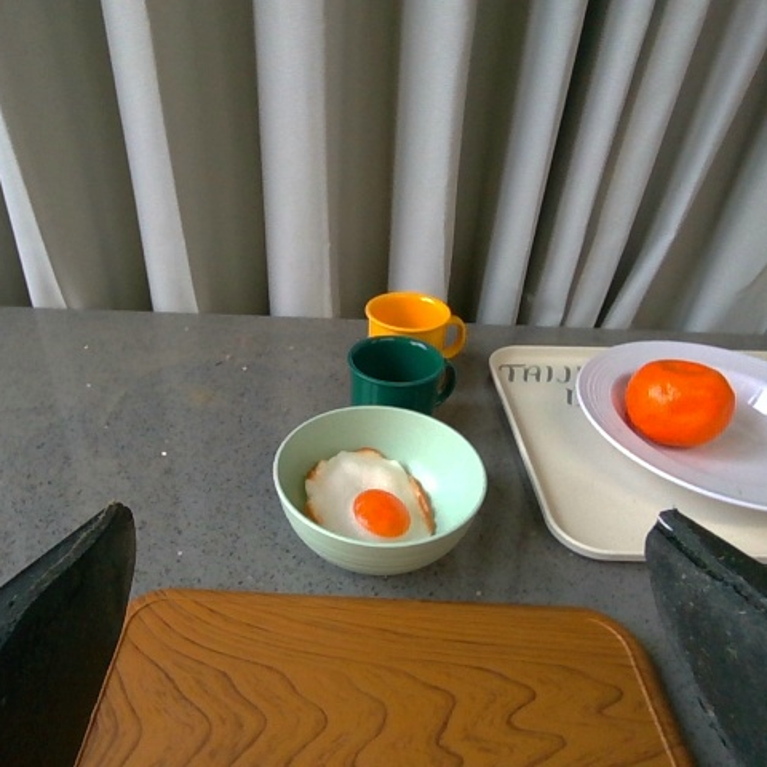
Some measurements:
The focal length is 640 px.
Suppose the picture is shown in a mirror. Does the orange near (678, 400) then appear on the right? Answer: no
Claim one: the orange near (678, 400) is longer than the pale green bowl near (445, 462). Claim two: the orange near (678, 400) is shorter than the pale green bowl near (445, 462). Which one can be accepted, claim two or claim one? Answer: claim two
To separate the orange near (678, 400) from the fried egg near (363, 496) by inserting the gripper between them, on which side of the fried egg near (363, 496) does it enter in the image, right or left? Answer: right
